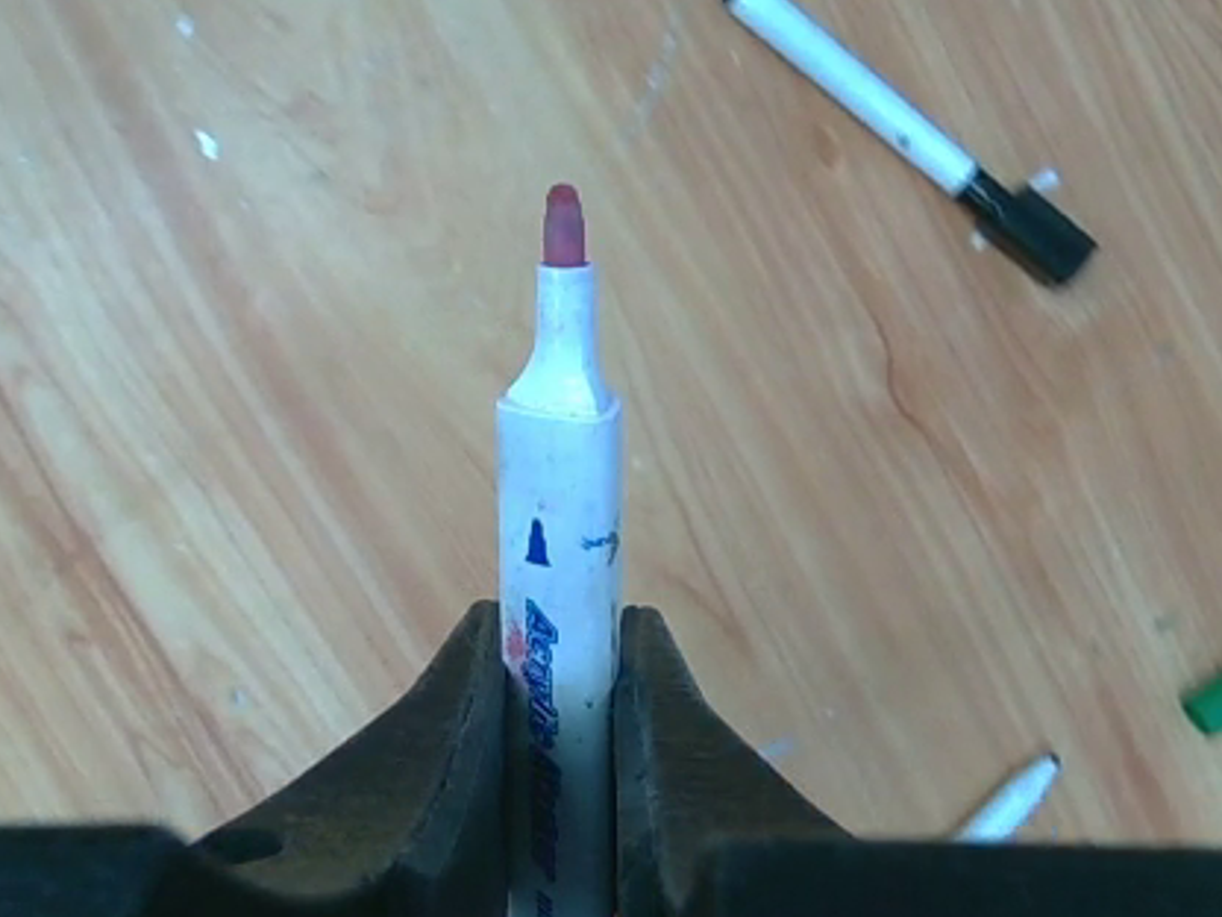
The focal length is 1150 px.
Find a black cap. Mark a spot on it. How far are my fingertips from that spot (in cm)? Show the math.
Where the fingertips would meet: at (570, 640), depth ≈ 14.9 cm
Black cap: at (1023, 224), depth ≈ 25.7 cm
Forward = object depth - fingertip depth = 25.7 - 14.9 = 10.8 cm
Right of the fingertips ≈ 9.8 cm
Down from the fingertips ≈ -7.9 cm
Total distance = √(forward² + right² + down²) = √(10.8² + 9.8² + (-7.9)²) = 16.6 cm
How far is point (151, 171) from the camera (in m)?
0.26
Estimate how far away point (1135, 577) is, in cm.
27.8
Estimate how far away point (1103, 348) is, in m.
0.27
